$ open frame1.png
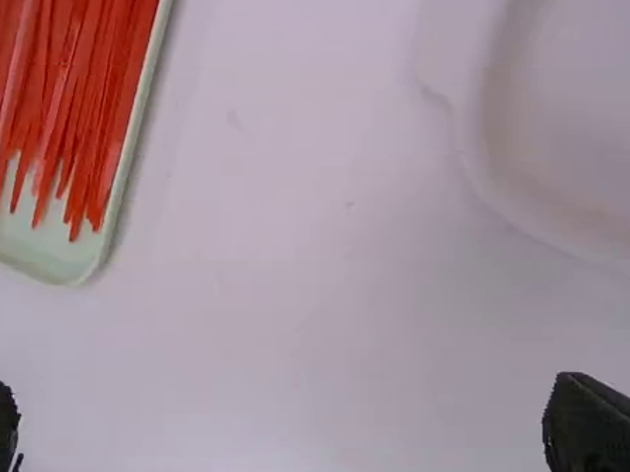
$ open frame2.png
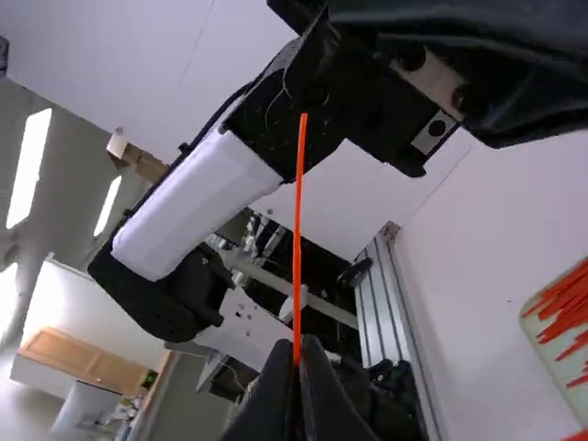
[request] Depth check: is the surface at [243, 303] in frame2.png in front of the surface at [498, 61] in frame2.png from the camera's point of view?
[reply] No.
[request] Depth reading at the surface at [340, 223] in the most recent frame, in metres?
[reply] About 0.901 meters.
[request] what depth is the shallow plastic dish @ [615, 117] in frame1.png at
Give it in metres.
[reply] It's about 0.235 meters away.
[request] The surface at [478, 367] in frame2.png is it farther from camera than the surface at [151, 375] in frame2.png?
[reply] No.
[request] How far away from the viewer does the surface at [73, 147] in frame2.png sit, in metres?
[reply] That's 3.223 meters.
